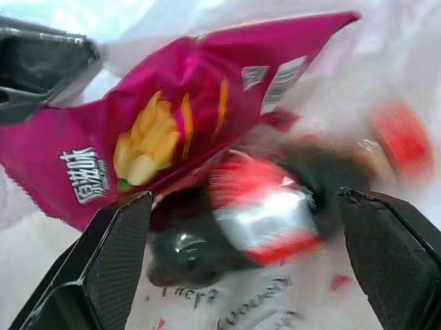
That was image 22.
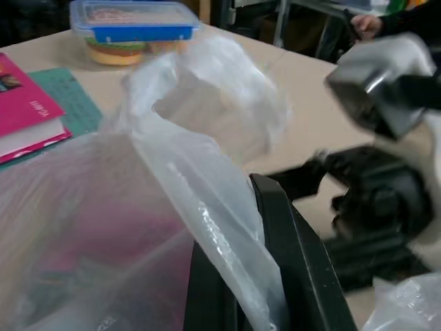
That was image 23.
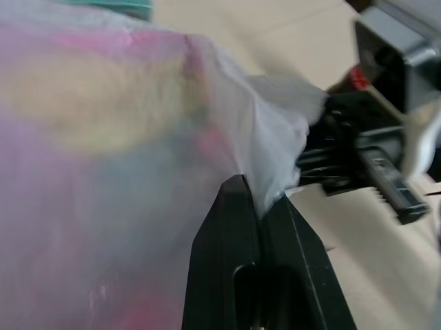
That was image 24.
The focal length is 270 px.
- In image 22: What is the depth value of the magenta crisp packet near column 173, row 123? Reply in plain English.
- From the lens, the magenta crisp packet near column 173, row 123 is about 4.3 inches away.
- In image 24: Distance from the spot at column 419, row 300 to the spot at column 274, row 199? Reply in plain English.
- The segment joining the spot at column 274, row 199 and the spot at column 419, row 300 has a length of 12.2 inches.
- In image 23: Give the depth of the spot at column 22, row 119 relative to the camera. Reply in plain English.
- In camera coordinates, the spot at column 22, row 119 has a depth of 10.0 inches.
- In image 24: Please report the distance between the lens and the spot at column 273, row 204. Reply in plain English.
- The distance between the lens and the spot at column 273, row 204 is 2.8 inches.
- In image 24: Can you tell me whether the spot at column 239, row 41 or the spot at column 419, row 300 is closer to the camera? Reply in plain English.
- Checking the spot at column 239, row 41 against the spot at column 419, row 300, the one with less depth is the spot at column 419, row 300.
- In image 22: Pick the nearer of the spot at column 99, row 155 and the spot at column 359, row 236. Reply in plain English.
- Of the spot at column 99, row 155 and the spot at column 359, row 236, the lower depth value goes to the spot at column 359, row 236.
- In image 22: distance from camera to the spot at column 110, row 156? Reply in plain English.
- The spot at column 110, row 156 has a depth from the camera of 4.2 inches.
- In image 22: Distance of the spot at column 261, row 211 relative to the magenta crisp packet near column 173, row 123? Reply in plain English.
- From the magenta crisp packet near column 173, row 123 to the spot at column 261, row 211 it is 2.0 inches.
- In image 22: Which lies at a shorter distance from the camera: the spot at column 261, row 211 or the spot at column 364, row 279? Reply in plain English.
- Between the spot at column 261, row 211 and the spot at column 364, row 279, the one more in the foreground is the spot at column 364, row 279.
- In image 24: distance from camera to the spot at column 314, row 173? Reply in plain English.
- The camera sees the spot at column 314, row 173 at a depth of 5.3 inches.
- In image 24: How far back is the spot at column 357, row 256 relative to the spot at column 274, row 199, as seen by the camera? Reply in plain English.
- Taking the spot at column 274, row 199 as the reference, the spot at column 357, row 256 is farther away by 7.8 inches.
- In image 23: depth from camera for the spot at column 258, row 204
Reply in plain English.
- Seen from the camera, the spot at column 258, row 204 lies at a depth of 2.7 inches.
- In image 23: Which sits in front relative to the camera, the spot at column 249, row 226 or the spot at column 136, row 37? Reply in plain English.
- Between the spot at column 249, row 226 and the spot at column 136, row 37, the lens is nearest to the spot at column 249, row 226.
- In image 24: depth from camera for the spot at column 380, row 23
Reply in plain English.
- The scene depth at the spot at column 380, row 23 is 4.1 inches.
